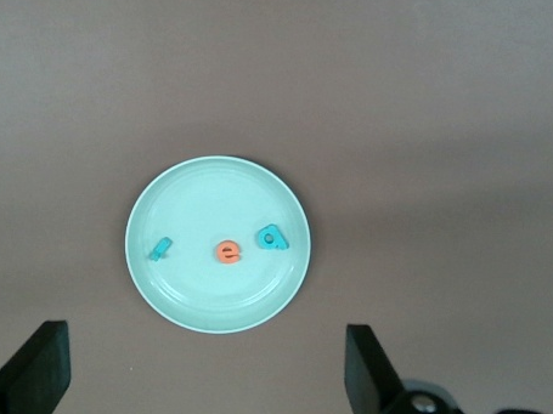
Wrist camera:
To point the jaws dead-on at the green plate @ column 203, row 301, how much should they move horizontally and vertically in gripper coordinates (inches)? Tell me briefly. The gripper should go 1.2 in left and 5.5 in down.
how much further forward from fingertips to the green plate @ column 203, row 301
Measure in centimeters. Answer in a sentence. The remaining forward travel before the fingers are even with the green plate @ column 203, row 301 is 35.5 cm.
